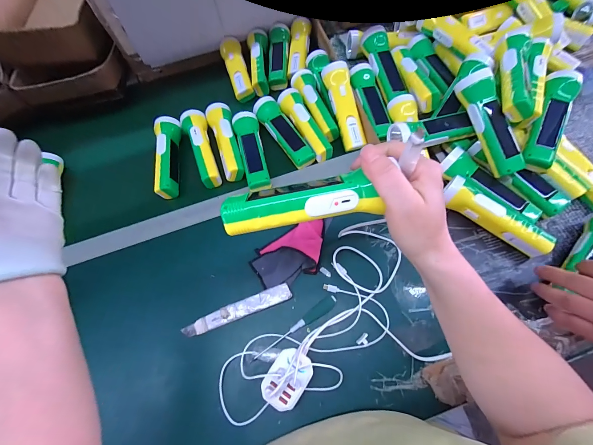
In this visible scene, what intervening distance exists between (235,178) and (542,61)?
1.861ft

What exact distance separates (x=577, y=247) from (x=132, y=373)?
681mm

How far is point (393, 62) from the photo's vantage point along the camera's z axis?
55.7cm

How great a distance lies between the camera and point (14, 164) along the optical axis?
0.277 meters

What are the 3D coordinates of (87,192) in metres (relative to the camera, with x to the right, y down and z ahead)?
(-0.411, -0.058, 0.548)

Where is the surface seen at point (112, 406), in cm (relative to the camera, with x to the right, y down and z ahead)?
(-25.1, 25.1, 37.9)

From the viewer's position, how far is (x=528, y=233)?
1.342 feet

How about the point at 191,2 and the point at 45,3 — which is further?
the point at 45,3

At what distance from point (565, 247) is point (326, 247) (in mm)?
375

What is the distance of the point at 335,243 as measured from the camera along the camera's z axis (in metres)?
0.472

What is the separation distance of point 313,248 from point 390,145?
0.771 ft

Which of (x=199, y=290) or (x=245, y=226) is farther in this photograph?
(x=199, y=290)

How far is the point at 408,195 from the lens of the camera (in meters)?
0.226

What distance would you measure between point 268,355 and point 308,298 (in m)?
0.101

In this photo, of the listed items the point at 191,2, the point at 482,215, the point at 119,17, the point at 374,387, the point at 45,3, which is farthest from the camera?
the point at 45,3

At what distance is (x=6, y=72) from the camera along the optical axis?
0.618m

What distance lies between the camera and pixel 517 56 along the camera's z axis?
44.3 centimetres

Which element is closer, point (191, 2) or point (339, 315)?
point (339, 315)

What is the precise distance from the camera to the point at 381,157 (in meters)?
0.233

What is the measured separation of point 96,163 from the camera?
2.046 ft

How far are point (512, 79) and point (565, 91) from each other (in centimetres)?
10.3

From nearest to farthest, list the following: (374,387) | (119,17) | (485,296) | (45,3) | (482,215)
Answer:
(485,296) < (374,387) < (482,215) < (119,17) < (45,3)

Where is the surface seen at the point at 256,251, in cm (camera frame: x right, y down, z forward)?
(-6.9, 5.1, 48.2)
